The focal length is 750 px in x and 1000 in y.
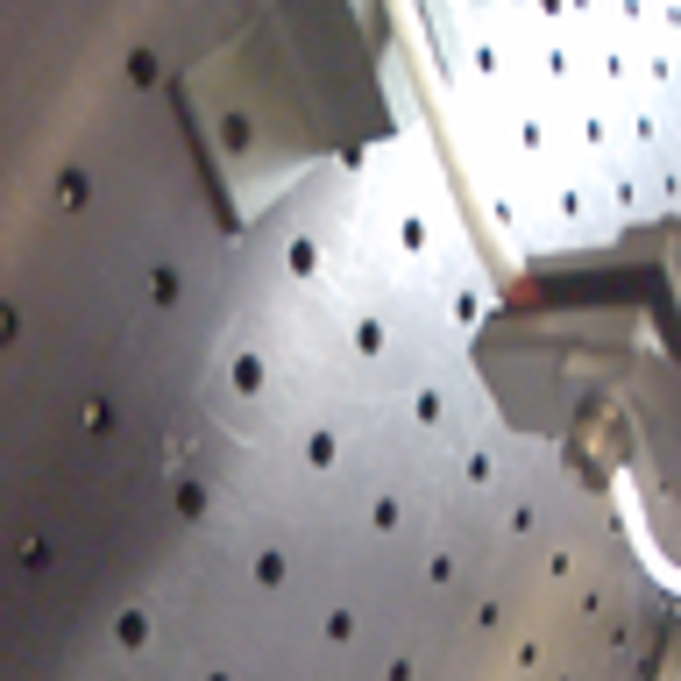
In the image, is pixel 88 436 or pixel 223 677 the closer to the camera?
pixel 88 436

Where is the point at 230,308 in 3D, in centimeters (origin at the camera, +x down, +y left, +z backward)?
(-0.5, 2.5, -16.6)

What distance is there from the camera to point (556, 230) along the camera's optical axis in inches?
9.20

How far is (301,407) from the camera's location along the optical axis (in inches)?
7.01

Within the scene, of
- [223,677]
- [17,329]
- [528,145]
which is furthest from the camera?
[528,145]

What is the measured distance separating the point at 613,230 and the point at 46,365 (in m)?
0.195

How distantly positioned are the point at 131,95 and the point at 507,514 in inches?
5.63

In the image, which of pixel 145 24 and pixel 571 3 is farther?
pixel 571 3

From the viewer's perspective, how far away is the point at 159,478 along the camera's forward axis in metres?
0.157

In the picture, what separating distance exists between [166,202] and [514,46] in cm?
12.1

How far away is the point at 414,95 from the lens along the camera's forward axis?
0.159 metres

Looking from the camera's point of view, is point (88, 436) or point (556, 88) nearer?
point (88, 436)

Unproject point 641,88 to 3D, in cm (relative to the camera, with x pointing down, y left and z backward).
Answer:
(-7.3, -11.6, -26.5)

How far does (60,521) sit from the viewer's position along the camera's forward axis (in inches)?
5.67

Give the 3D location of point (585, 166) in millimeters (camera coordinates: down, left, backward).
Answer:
(-45, -83, -243)

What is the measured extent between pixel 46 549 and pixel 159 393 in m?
0.035

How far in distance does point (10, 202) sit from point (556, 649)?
0.201m

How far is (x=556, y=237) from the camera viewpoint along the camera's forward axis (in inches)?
9.20

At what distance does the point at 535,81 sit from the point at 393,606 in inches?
5.08

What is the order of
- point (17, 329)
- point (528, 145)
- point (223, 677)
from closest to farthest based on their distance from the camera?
point (17, 329)
point (223, 677)
point (528, 145)

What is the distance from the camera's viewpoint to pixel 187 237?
160 millimetres

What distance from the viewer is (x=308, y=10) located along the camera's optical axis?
16.0 centimetres

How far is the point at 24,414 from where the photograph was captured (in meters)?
0.139
